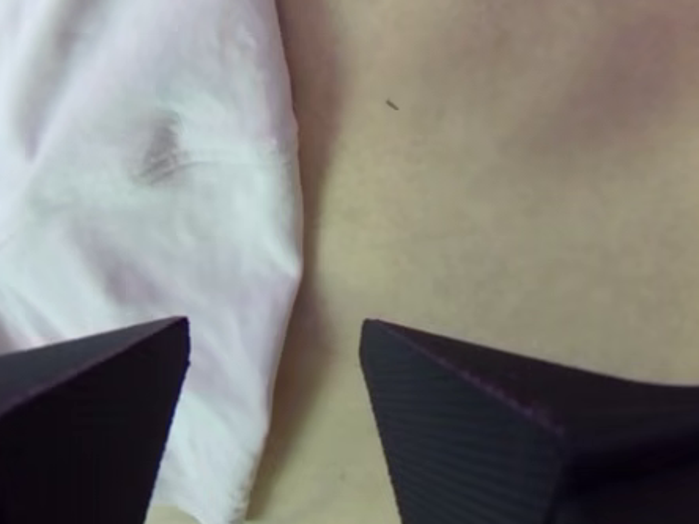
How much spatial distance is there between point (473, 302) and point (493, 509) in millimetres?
101

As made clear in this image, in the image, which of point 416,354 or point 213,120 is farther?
point 213,120

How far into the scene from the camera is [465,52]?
12.2cm

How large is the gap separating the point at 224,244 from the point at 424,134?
66 mm

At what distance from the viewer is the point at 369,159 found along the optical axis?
13.9 cm

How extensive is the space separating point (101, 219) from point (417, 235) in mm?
97

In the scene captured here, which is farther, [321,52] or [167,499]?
[167,499]

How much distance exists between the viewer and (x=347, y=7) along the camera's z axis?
0.392 feet

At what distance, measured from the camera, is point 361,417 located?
0.185m

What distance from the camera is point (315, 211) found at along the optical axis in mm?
148

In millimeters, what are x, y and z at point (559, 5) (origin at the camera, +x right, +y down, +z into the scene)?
(53, -59, 113)

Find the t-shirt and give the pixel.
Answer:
(122, 148)

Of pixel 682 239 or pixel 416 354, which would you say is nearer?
pixel 416 354

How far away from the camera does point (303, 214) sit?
14.9 centimetres

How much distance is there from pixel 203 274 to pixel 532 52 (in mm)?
114

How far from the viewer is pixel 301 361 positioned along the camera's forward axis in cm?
17.5

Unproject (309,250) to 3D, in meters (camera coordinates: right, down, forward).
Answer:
(-0.011, -0.003, 0.154)

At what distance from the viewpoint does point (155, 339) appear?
0.286 ft
